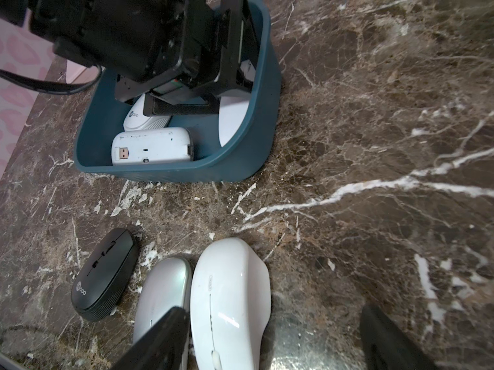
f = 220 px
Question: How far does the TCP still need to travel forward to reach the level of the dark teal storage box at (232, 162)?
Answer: Close to 0.109 m.

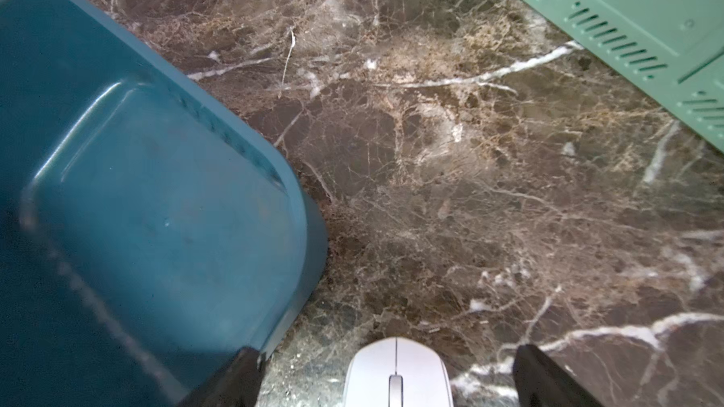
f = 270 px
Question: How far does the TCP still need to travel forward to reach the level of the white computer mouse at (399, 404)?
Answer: Close to 0.016 m.

